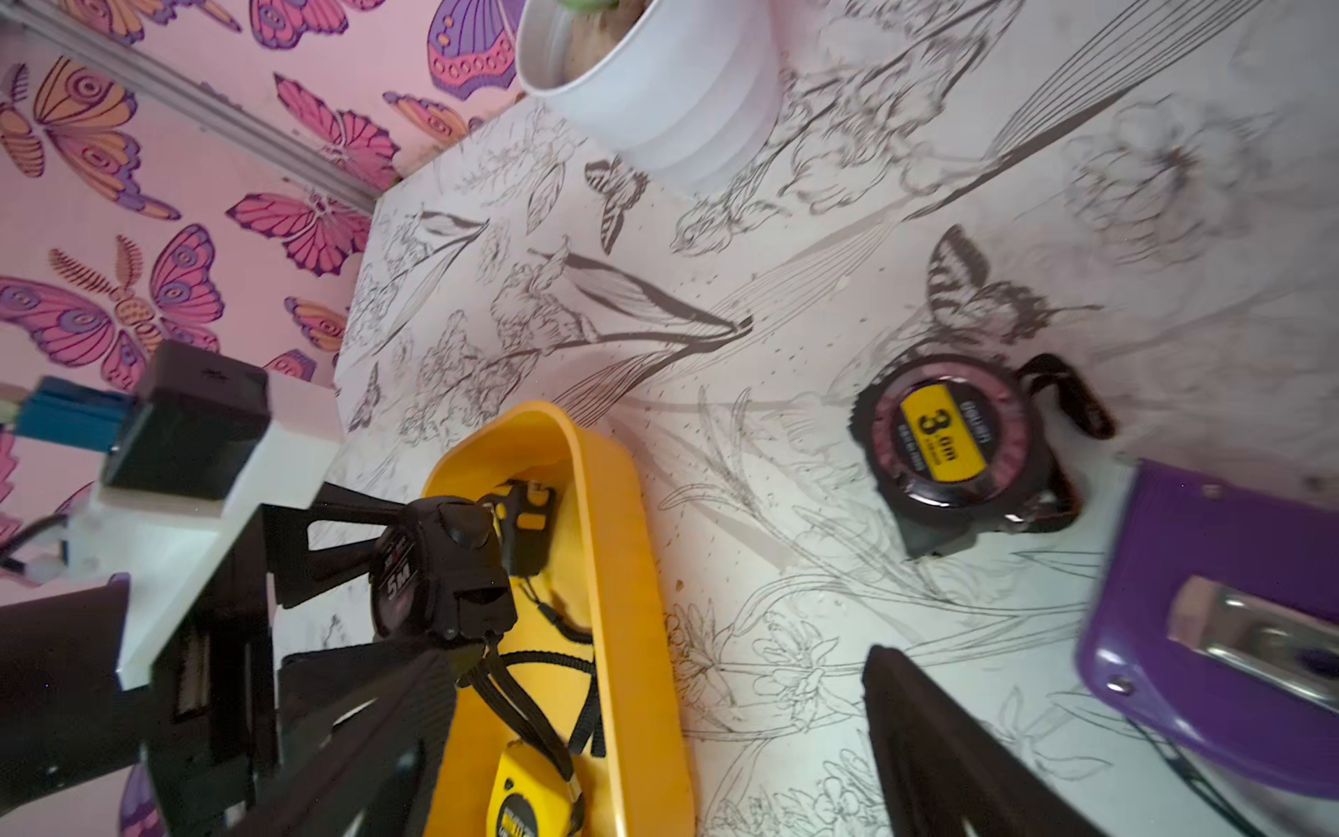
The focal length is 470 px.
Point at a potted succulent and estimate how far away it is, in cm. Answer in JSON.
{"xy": [662, 74], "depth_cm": 21.6}
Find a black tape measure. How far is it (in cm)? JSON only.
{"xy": [946, 420], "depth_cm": 16.7}
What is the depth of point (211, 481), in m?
0.13
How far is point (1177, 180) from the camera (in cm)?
17.1
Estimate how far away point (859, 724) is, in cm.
19.5
